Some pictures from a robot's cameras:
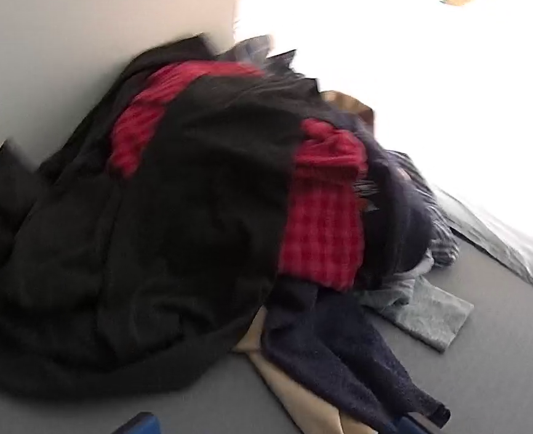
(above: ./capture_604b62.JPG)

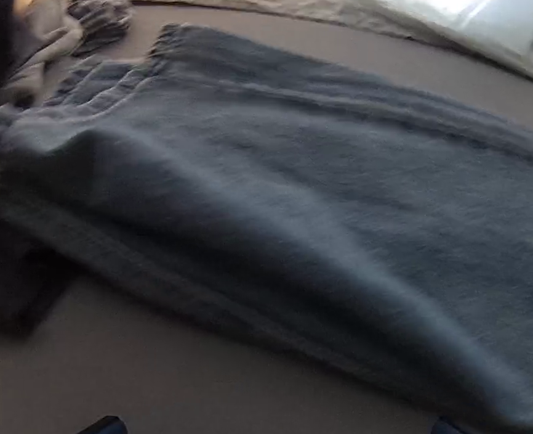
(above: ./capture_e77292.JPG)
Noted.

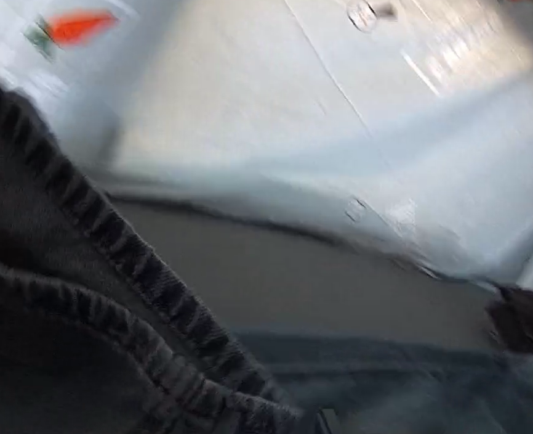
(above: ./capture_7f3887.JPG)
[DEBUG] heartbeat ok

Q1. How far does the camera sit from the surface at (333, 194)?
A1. Around 611 millimeters.

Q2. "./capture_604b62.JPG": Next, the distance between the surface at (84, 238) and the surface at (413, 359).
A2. I get 310 millimeters.

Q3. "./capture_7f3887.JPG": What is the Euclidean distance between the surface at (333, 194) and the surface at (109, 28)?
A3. Just about 363 millimeters.

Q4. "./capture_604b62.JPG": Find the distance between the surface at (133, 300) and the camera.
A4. 345 millimeters or so.

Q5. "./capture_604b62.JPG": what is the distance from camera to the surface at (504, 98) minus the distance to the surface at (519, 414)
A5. About 194 millimeters further away.

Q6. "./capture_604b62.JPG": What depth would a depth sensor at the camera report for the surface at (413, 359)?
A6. It's 388 millimeters away.

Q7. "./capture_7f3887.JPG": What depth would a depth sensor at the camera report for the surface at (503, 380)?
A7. Depth: 510 millimeters.

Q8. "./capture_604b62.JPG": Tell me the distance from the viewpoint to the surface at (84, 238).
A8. The camera is 365 millimeters from the surface at (84, 238).

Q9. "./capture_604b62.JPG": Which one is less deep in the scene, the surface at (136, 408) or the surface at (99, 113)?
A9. Going with the surface at (136, 408).

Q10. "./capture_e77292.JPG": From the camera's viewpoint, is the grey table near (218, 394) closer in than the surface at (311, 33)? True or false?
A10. True.

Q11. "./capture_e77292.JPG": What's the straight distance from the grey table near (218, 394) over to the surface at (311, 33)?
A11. Best guess: 354 millimeters.

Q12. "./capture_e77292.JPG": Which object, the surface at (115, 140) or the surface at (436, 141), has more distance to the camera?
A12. The surface at (436, 141) is further.

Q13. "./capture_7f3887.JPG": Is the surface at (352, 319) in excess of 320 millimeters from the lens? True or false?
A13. True.

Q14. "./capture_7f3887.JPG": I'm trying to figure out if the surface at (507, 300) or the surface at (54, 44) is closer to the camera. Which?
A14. The closer one is the surface at (54, 44).

